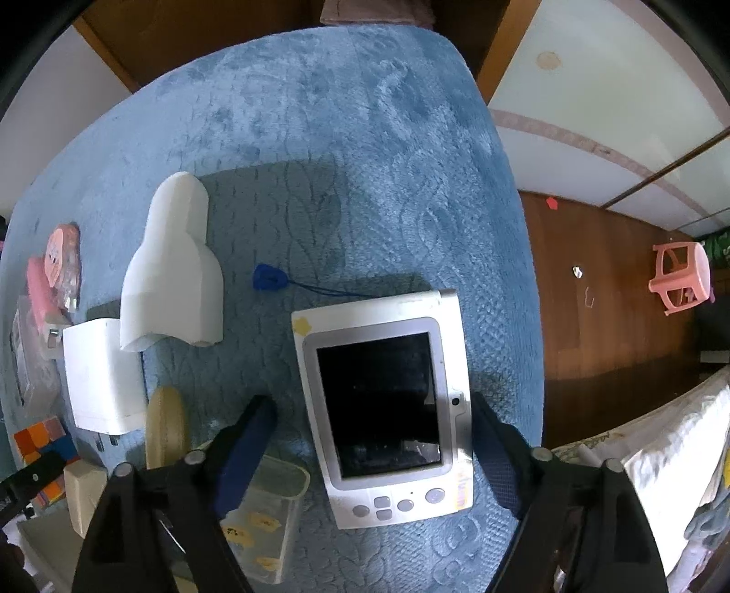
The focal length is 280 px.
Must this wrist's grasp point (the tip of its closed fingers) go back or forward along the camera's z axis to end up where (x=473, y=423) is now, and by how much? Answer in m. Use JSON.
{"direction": "back", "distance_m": 0.039}

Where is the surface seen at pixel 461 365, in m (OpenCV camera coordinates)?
(0.031, 0.014, 0.089)

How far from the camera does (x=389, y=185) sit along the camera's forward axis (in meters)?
0.113

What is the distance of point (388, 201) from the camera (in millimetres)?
112

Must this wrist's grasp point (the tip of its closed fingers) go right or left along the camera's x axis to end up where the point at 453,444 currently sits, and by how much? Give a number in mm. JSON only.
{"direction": "right", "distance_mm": 29}

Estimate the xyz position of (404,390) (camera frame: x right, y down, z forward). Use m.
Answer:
(0.012, 0.022, 0.089)

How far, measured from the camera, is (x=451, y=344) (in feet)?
0.292

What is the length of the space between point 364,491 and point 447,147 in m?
0.154

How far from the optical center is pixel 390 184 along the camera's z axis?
113mm

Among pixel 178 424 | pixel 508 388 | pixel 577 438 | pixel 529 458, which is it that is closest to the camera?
pixel 529 458

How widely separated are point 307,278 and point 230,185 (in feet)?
0.212

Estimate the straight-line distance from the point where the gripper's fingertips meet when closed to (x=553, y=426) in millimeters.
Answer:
949

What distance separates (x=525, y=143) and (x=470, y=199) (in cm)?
69.2

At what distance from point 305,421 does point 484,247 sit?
10.5 cm

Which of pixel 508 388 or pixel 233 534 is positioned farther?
pixel 508 388

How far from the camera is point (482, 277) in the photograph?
111 mm

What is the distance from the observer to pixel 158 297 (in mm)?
92

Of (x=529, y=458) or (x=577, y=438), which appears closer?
(x=529, y=458)

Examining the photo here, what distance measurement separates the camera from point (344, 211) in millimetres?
112

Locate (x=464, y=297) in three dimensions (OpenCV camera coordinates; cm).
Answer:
(3.9, -1.0, 11.1)

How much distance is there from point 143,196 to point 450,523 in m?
0.241

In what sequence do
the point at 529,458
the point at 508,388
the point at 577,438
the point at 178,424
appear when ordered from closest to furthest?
the point at 529,458
the point at 178,424
the point at 508,388
the point at 577,438

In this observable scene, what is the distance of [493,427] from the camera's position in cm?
7.9

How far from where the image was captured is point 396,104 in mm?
116

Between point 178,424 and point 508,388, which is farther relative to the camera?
point 508,388

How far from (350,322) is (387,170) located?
74 millimetres

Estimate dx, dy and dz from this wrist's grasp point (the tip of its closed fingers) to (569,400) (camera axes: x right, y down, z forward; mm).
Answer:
(691, 231, 636)
